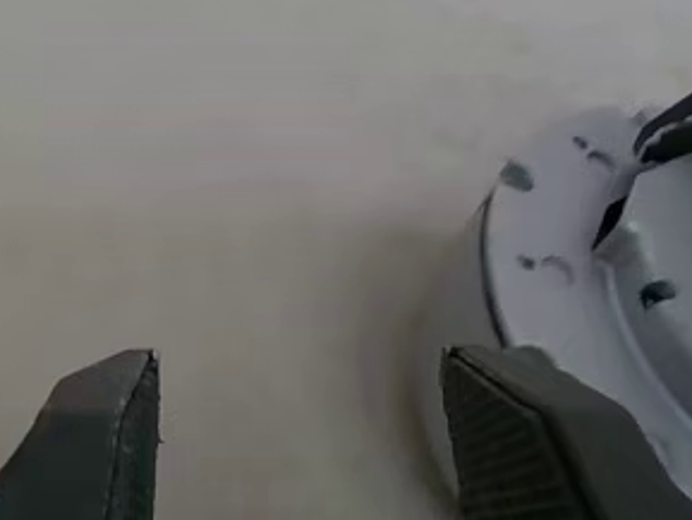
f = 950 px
Prompt: What is the depth value of the spot at pixel (599,442)? Use a full sentence.
Response: In this image, the depth of the spot at pixel (599,442) is roughly 0.077 m.

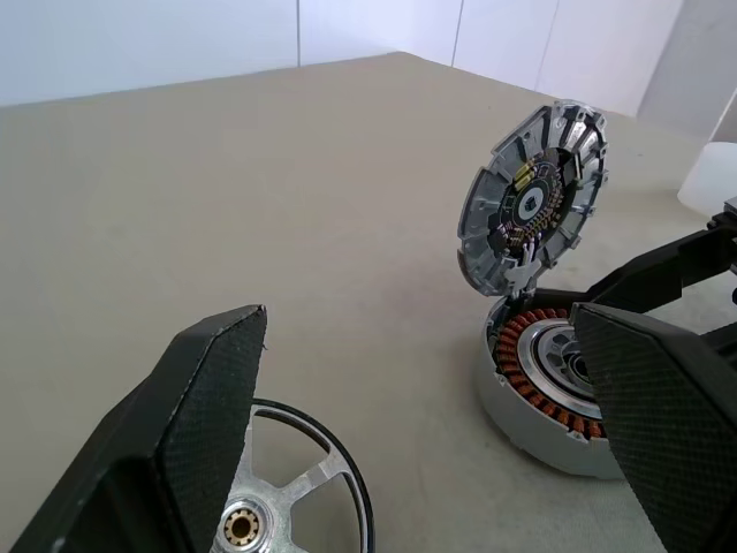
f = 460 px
Prompt: What is the depth value of the spot at pixel (553,441)? Use a full sentence.
Response: In this image, the depth of the spot at pixel (553,441) is roughly 0.160 m.

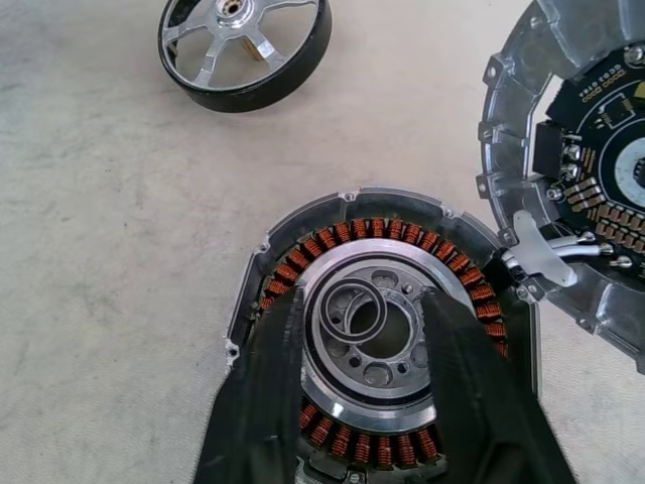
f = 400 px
Prompt: What is the depth value of the spot at pixel (333,375)? Use a full sentence.
Response: In this image, the depth of the spot at pixel (333,375) is roughly 0.106 m.

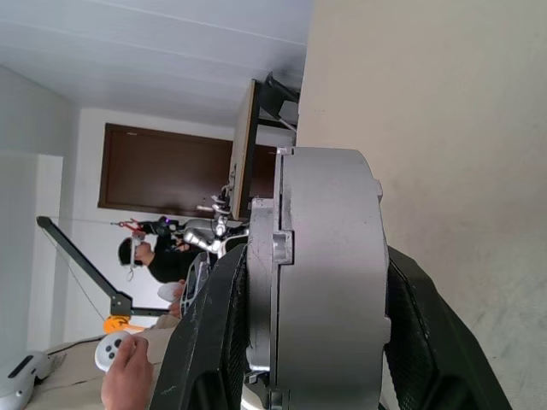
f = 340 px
Prompt: What is the depth value of the spot at pixel (465,337)? Use a full sentence.
Response: In this image, the depth of the spot at pixel (465,337) is roughly 0.065 m.

